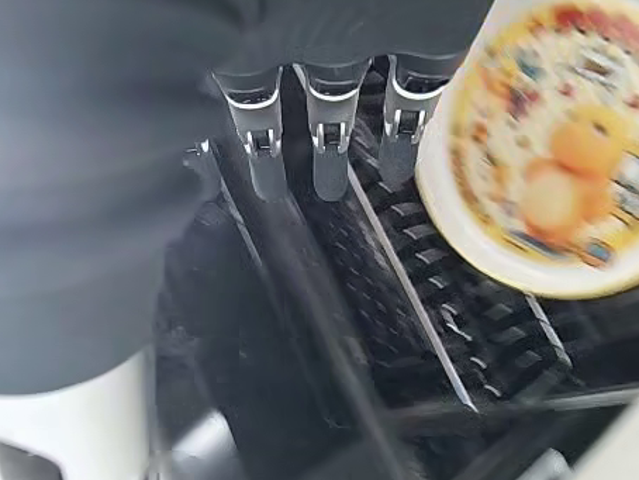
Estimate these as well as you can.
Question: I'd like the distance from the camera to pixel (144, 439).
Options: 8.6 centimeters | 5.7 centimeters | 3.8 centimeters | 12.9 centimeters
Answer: 8.6 centimeters

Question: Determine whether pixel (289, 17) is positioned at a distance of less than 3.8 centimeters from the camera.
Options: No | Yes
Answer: No

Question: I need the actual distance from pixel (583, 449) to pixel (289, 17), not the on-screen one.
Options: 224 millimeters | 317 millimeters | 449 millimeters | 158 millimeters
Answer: 317 millimeters

